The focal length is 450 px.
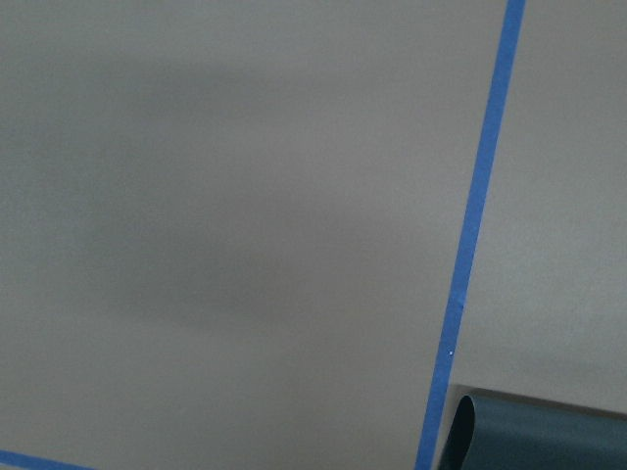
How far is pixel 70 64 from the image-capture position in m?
0.274

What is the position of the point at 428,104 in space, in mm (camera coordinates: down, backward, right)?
(-75, -261, 66)

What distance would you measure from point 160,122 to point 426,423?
253 mm

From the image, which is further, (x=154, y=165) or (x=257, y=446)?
(x=257, y=446)

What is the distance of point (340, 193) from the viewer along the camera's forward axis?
27.3 cm

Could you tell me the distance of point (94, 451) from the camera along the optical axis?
315mm

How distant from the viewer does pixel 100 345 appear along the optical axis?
0.990 feet

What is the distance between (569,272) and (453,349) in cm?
8.3

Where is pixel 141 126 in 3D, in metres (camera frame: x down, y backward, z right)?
(-0.065, -0.277, -0.105)

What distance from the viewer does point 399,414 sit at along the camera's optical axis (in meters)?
0.291

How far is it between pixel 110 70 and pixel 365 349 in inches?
9.17

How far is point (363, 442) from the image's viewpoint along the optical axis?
0.297 m

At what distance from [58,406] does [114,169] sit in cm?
17.1

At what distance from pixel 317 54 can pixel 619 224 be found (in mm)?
201

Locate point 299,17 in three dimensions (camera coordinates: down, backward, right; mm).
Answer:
(-125, -260, -8)

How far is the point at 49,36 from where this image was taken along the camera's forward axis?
0.896 ft

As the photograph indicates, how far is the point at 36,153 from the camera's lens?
0.285 metres

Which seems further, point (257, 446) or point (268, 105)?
point (257, 446)

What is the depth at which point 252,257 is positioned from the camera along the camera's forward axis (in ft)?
0.930

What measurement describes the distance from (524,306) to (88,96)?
0.968 ft

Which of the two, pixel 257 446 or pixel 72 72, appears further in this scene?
pixel 257 446
